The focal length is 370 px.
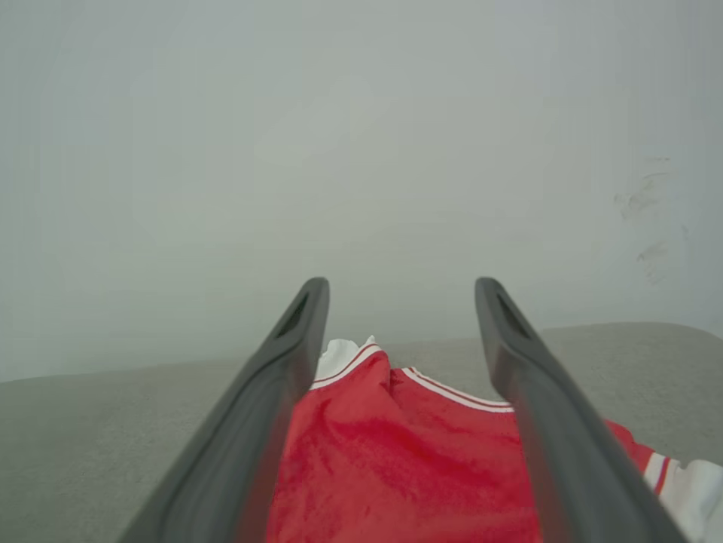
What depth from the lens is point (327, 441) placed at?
30.0 cm

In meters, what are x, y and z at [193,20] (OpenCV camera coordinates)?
(-0.247, -0.370, 0.548)

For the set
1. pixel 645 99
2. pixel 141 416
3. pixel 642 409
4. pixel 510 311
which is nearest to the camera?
pixel 510 311

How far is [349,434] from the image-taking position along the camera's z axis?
0.303 meters

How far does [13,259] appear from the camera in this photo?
0.742 metres

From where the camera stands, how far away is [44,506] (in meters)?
0.307

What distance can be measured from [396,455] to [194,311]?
559 millimetres

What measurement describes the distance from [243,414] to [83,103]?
0.755 metres

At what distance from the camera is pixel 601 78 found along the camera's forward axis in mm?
480

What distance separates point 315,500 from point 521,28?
600mm

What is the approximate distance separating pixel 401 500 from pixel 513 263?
0.448 m

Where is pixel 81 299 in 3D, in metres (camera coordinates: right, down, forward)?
(-0.542, 0.055, 0.749)

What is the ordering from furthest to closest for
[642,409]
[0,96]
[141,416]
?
[0,96] > [141,416] > [642,409]

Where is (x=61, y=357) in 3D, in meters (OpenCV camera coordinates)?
(-0.631, 0.180, 0.811)

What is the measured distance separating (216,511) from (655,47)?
2.239ft

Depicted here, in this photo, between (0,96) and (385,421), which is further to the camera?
(0,96)

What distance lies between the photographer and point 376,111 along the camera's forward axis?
0.547 metres

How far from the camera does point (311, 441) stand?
0.981ft

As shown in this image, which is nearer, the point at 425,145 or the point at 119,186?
the point at 425,145

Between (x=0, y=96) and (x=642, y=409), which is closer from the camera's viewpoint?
(x=642, y=409)

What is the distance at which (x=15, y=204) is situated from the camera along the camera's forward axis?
2.296 ft

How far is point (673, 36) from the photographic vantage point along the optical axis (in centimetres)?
44.6

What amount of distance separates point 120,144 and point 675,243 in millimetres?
924
